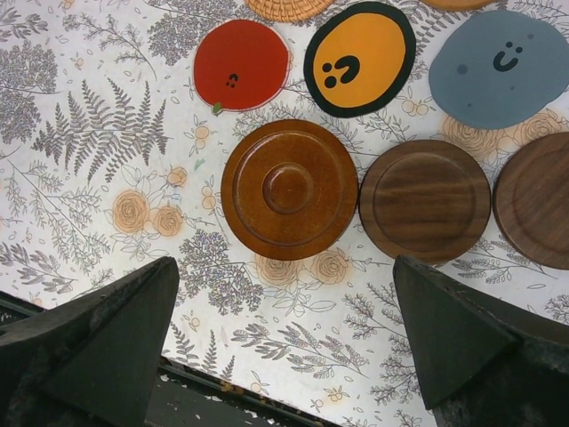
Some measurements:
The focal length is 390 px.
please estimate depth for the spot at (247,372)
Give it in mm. 310 millimetres
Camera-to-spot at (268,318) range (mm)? 307 millimetres
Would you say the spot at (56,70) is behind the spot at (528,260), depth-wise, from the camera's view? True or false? true
